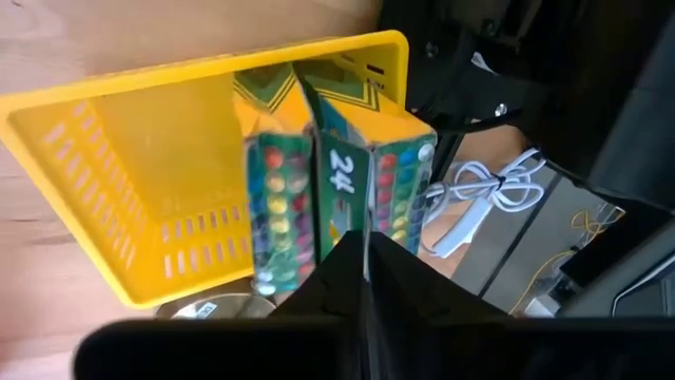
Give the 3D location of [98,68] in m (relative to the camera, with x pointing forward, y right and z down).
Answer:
(0.158, -0.111, -0.056)

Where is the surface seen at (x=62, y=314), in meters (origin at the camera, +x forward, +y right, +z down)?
(0.224, -0.181, 0.083)

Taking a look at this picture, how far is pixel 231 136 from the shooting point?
0.20 metres

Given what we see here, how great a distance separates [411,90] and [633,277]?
0.42 m

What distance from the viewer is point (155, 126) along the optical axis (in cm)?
17.8

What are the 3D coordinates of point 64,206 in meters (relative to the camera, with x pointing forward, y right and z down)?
(0.132, -0.106, 0.007)

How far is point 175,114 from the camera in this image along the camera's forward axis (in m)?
0.18

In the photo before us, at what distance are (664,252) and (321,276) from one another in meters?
0.51

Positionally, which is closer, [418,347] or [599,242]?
[418,347]

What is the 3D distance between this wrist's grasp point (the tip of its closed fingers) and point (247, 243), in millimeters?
119

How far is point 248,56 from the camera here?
5.12 inches

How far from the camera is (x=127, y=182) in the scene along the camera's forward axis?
0.19 meters

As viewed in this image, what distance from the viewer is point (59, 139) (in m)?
0.14

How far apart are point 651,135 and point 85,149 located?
0.673 ft

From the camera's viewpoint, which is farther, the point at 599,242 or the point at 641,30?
the point at 599,242

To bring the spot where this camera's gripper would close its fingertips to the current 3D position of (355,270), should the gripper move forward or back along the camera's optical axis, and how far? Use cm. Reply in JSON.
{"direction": "back", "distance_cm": 3.2}

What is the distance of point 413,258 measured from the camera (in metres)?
0.08

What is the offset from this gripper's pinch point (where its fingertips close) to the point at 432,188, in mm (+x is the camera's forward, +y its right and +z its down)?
(156, 64, -19)

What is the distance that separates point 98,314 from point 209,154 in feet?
0.47

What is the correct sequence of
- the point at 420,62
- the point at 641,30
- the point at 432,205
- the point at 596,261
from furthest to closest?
the point at 596,261 → the point at 432,205 → the point at 420,62 → the point at 641,30

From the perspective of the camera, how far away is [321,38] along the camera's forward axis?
190mm

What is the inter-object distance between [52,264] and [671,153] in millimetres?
284

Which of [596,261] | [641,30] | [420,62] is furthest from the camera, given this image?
[596,261]

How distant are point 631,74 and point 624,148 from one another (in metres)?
0.02

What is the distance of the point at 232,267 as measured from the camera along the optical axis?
0.20 metres

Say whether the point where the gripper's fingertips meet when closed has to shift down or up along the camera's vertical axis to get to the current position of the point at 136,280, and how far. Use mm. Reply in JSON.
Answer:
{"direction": "down", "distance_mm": 29}

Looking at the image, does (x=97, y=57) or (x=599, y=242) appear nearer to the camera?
(x=97, y=57)
